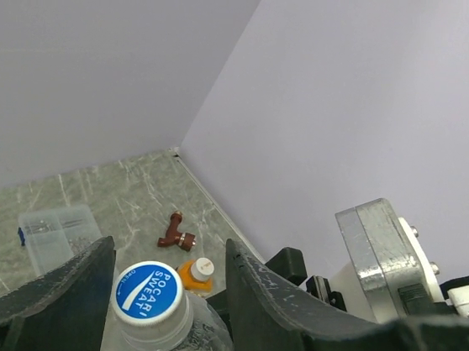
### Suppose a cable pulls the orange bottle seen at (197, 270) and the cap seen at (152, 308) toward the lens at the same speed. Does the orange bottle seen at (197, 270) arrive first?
No.

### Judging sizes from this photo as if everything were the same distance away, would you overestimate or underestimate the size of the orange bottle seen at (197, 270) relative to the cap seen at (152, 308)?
Underestimate.

